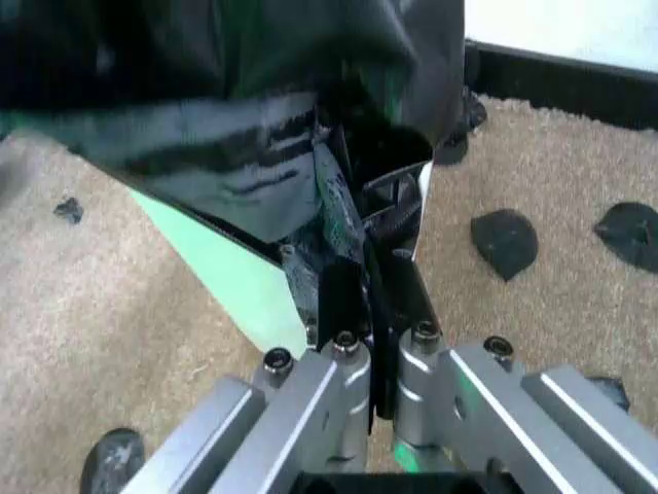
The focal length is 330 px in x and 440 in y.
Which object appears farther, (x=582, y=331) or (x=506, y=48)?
(x=506, y=48)

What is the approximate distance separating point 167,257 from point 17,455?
0.21 m

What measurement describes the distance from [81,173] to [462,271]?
0.58 m

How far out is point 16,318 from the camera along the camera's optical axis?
0.43m

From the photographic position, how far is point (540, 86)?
16.50 inches

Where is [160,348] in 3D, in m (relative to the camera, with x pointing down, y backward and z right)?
(0.084, -0.374, -0.186)

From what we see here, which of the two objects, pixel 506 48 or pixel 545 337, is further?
pixel 506 48

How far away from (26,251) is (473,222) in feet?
2.00

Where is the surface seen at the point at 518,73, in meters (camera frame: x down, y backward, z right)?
(-0.168, -0.421, 0.247)

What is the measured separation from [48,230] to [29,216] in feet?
0.17

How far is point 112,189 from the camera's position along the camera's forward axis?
1.655 feet

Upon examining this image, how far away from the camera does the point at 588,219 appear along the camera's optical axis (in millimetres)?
352

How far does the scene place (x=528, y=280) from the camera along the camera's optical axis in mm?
334

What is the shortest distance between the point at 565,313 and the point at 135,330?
462mm

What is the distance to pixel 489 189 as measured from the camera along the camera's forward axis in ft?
1.27

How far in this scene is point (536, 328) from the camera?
313 millimetres

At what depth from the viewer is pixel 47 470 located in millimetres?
336

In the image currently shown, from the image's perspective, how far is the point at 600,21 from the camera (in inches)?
14.12

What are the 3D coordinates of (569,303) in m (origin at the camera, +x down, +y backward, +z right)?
(0.039, -0.318, 0.235)

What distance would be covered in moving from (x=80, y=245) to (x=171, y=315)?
0.628 ft
